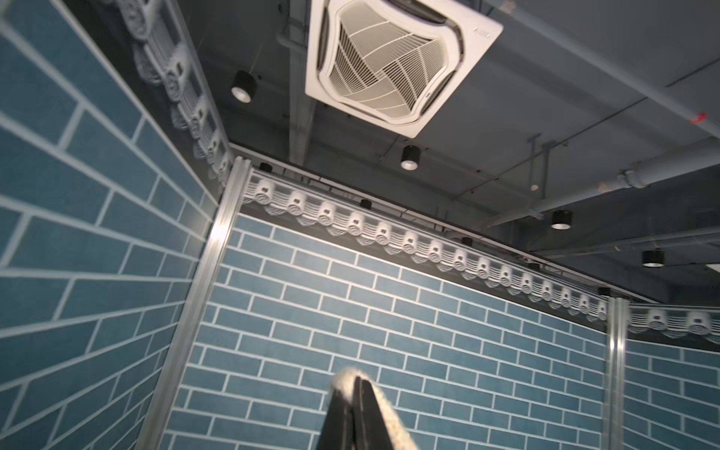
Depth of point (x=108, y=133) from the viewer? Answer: From the lens, point (x=108, y=133) is about 0.239m away.
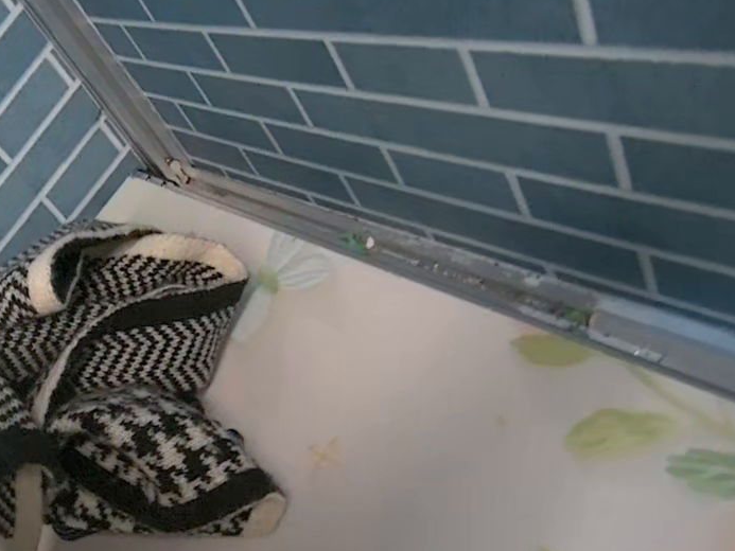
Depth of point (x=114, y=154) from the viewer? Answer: From the lens, point (x=114, y=154) is about 0.702m away.
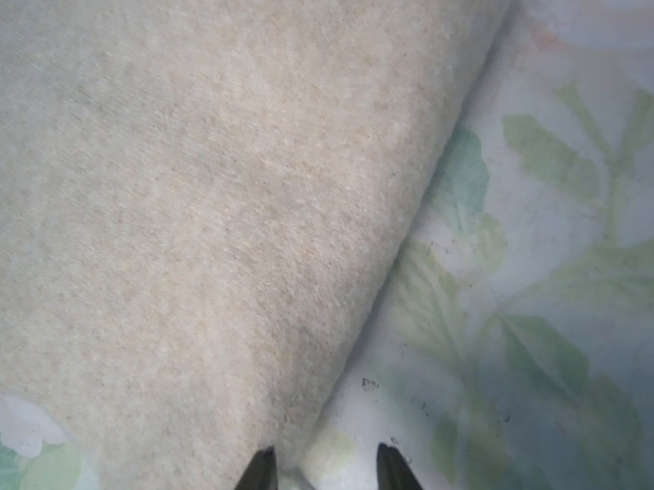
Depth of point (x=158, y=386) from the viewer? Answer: From the lens, point (x=158, y=386) is about 0.135m away.
